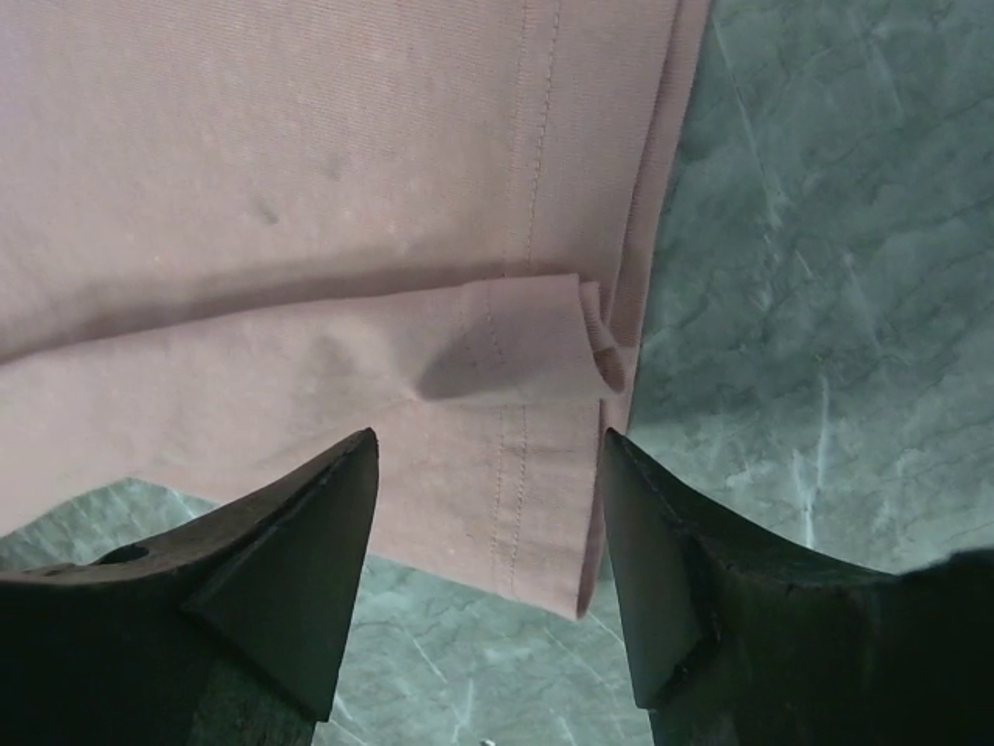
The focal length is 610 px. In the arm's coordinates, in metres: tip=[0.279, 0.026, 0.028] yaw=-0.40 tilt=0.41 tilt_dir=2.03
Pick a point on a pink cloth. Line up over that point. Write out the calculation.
Pink cloth: at (298, 224)
Spot straight below the gripper: (502, 418)
Offset right in the picture ~ -0.054 m
Offset up in the picture ~ 0.045 m
Picture right, in the arm's axes = (cos(yaw), sin(yaw)) = (cos(-0.40), sin(-0.40)) = (0.921, -0.389)
Picture up, in the arm's axes = (-sin(yaw), cos(yaw)) = (0.389, 0.921)
Move = offset right * picture right + offset up * picture up = -0.054 * (0.921, -0.389) + 0.045 * (0.389, 0.921) = (-0.032, 0.062) m
Target = tip + move = (0.279, 0.026) + (-0.032, 0.062) = (0.247, 0.088) m
Length of the move = sqrt((-0.032)**2 + 0.062**2) = 0.070 m
Lined up already (within 0.02 m)? 0.070 >= 0.02, so no
